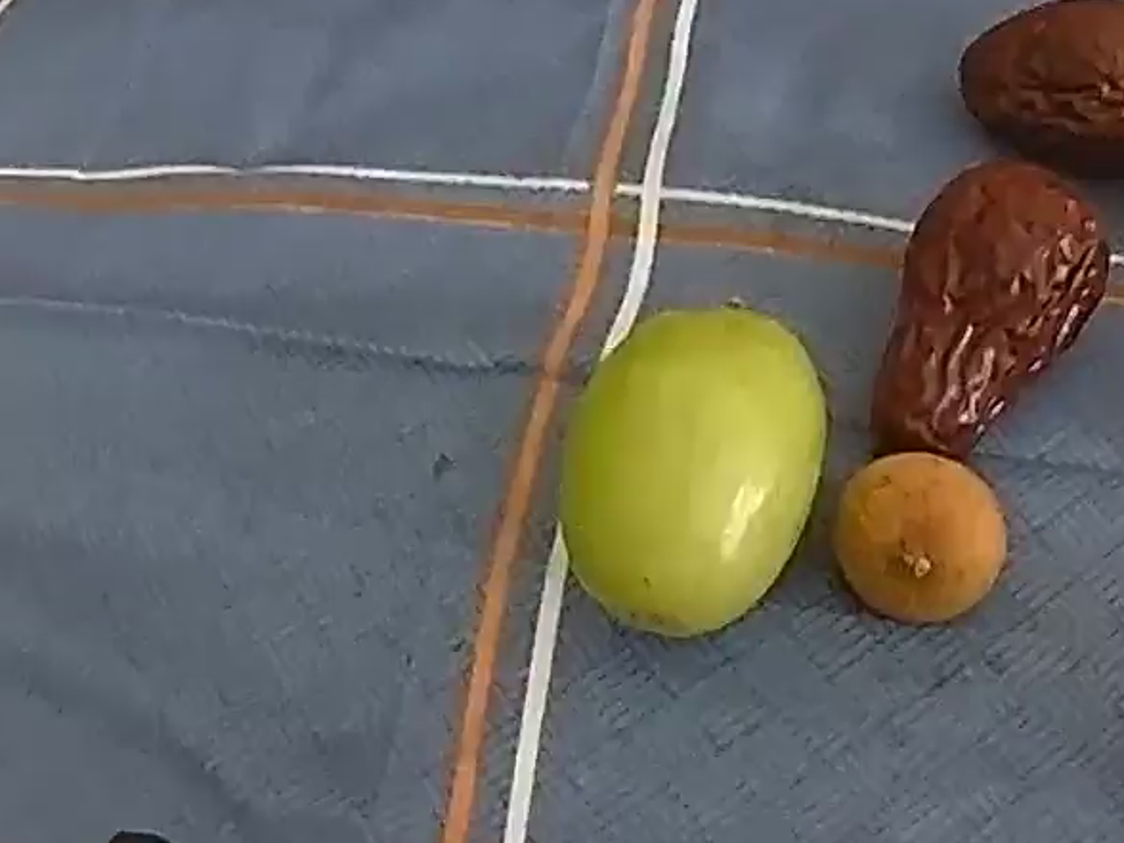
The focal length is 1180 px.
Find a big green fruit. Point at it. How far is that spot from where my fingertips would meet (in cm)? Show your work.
Where the fingertips would meet: pixel (675, 801), depth ~ 13.1 cm
Big green fruit: pixel (696, 434), depth ~ 16.1 cm
Forward = object depth - fingertip depth = 16.1 - 13.1 = 3.0 cm
Right of the fingertips ~ 0.3 cm
Down from the fingertips ~ -4.3 cm
Total distance = sqrt(forward**2 + right**2 + down**2) = sqrt(3.0**2 + 0.3**2 + (-4.3)**2) = 5.3 cm
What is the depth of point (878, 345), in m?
0.201
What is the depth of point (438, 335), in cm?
20.9
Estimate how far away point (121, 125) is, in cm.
24.1
